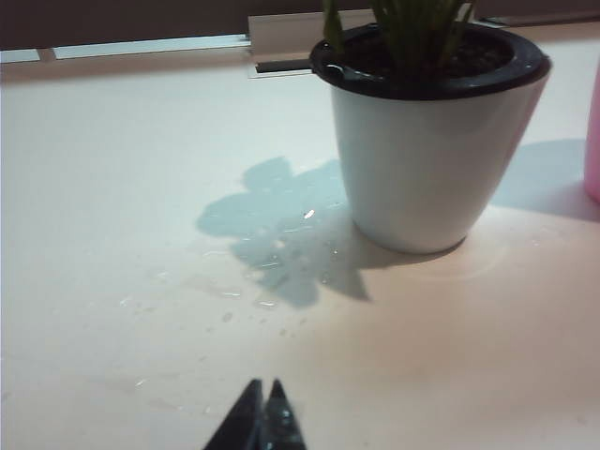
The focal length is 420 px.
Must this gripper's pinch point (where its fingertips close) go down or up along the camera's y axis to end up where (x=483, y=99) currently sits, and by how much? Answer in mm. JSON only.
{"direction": "up", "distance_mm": 100}

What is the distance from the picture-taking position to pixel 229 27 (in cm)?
69.5

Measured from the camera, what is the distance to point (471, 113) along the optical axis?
0.704 ft

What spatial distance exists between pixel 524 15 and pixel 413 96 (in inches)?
29.05

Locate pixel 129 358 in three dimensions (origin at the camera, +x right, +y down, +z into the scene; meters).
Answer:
(-0.100, 0.075, 0.241)

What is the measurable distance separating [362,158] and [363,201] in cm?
3.9

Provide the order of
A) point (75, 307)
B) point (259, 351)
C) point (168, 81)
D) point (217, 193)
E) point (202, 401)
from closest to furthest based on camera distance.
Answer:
point (202, 401) → point (259, 351) → point (75, 307) → point (217, 193) → point (168, 81)

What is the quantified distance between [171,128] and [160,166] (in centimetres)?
8.2

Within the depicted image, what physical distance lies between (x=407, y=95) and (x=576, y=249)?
0.189 meters

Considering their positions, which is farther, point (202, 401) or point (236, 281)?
point (236, 281)

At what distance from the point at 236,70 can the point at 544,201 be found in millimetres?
451

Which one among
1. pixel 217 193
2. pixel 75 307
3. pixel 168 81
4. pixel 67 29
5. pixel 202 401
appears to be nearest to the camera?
pixel 202 401

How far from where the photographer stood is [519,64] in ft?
0.748

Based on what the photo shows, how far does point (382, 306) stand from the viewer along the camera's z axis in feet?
0.878

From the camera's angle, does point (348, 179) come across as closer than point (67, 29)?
Yes

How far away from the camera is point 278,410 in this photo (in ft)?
0.283

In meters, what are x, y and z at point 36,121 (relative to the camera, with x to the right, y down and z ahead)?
(-0.314, -0.121, 0.494)

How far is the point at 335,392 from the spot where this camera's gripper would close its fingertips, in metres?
0.139

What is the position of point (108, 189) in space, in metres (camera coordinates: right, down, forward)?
(-0.177, -0.032, 0.379)

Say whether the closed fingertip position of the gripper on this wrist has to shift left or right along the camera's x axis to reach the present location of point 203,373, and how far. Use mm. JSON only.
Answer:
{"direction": "left", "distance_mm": 48}

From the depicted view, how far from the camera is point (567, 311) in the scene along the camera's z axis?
10.31 inches

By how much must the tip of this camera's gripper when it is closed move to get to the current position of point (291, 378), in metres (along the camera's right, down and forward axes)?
(0.000, 0.044, 0.135)

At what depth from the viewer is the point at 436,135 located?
22.3 cm

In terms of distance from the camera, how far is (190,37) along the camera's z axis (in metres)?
0.693

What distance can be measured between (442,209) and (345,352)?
0.352 feet

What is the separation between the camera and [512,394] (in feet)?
0.724

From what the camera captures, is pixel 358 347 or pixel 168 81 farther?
pixel 168 81
